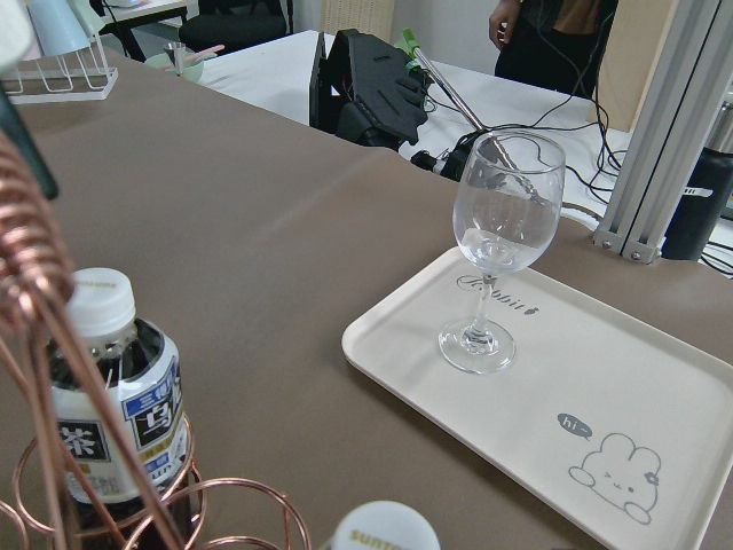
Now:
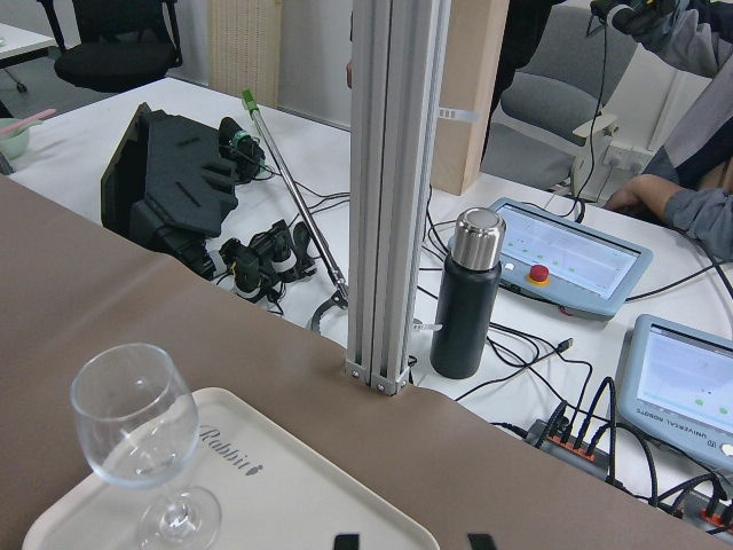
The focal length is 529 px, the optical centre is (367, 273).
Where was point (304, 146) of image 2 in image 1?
[457, 86]
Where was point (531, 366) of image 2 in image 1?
out of view
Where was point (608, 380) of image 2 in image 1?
out of view
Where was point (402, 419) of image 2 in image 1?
[663, 282]
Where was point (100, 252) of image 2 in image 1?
[318, 145]
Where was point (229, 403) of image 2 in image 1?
hidden
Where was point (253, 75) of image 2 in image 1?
hidden
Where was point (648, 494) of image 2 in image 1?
out of view
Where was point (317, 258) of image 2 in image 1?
hidden
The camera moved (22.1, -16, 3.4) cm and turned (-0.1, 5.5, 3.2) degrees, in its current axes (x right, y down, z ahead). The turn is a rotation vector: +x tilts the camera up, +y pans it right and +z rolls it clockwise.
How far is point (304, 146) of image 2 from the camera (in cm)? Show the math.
Same point in image 1: (457, 86)
Lens distortion: small
Corrected for the turn = (457, 86) rotated by (0.1, -5.5, -3.2) degrees = (395, 84)
Shift in x = 395 − 304 = 91 px
Pixels from centre = 395 − 367 = 28 px
Depth = (focal length × move right − pixels from centre × move ahead) / shift = (529 × 22.1 − 28 × 3.4) / 91 = (11690.9 − 95.2) / 91 = 11595.7 / 91 = 127.4 cm
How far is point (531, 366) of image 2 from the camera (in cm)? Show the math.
Same point in image 1: out of view, so can't triangulate
Depth ≈ 75.4 cm
